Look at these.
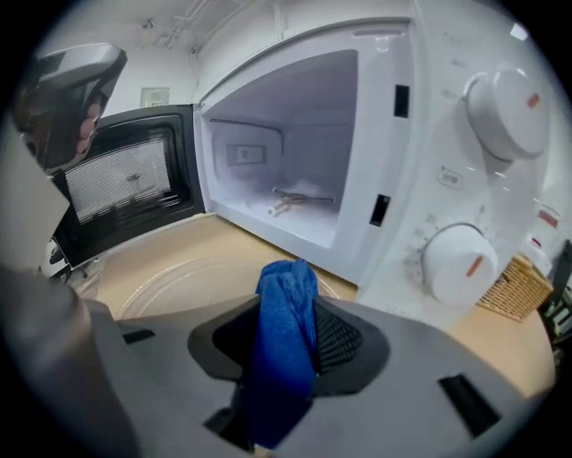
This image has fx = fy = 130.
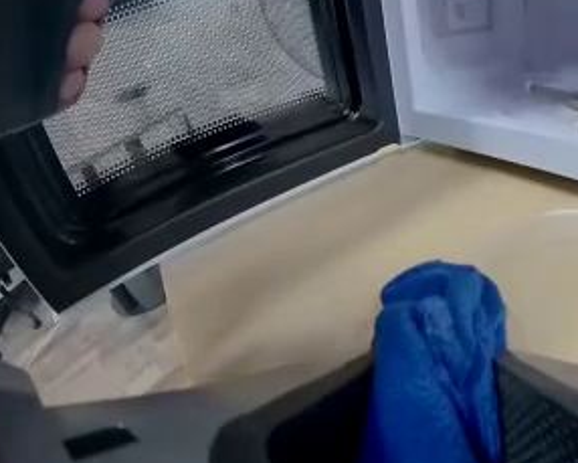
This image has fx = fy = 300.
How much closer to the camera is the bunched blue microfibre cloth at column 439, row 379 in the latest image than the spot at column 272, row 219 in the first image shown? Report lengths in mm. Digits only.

111

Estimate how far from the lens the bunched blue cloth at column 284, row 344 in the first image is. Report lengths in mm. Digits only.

76

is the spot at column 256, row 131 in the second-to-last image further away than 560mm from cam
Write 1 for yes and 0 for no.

0

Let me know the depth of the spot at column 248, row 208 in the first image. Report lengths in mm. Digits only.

238

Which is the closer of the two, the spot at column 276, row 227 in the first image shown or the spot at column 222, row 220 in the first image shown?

spot at column 276, row 227 in the first image shown

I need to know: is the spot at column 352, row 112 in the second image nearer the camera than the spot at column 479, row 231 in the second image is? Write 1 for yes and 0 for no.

0

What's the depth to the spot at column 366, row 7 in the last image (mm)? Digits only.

215

